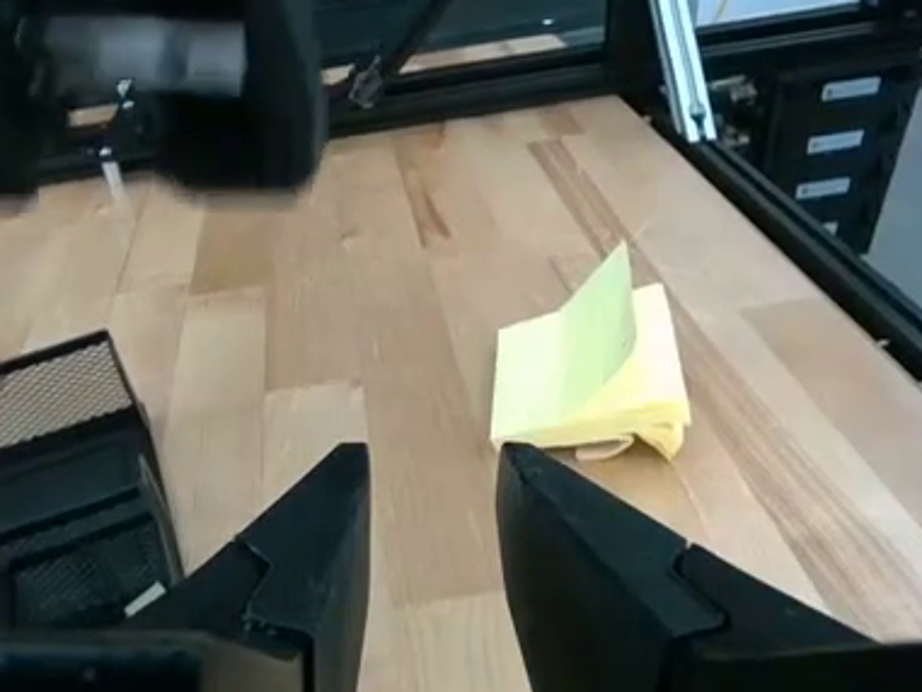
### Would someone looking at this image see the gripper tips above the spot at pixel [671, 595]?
yes

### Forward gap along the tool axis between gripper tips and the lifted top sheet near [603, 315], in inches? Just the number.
8.4

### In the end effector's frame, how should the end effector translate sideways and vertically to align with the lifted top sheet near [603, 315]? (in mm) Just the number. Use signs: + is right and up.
(+92, -43)

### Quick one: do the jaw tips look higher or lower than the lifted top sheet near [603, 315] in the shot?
lower

